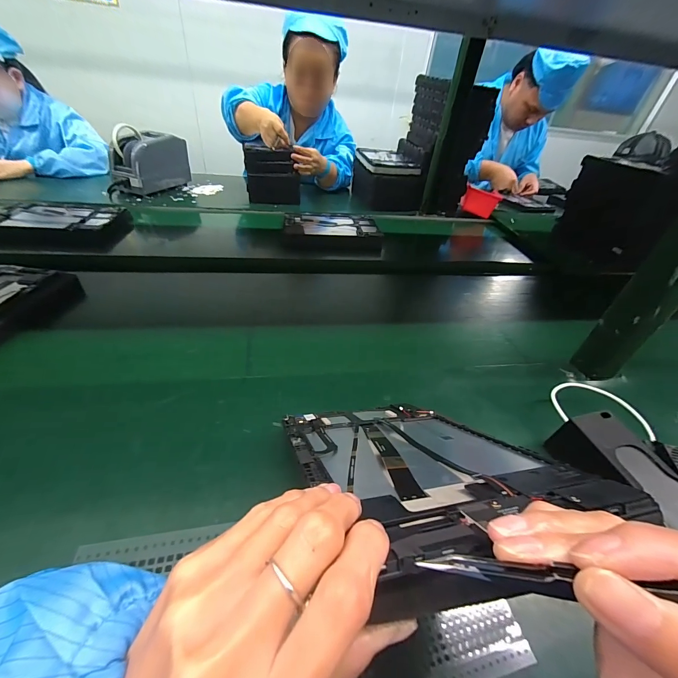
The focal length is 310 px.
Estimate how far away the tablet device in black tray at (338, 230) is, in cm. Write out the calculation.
Endpoints: (282, 230), (382, 234)
Actual span ~ 27.1 cm
Span in the image = sqrt((382 - 282)**2 + (234 - 230)**2) = 100 px
Depth = focal length * actual span / span in the image = 310 * 27.1 / 100 = 84.0 cm
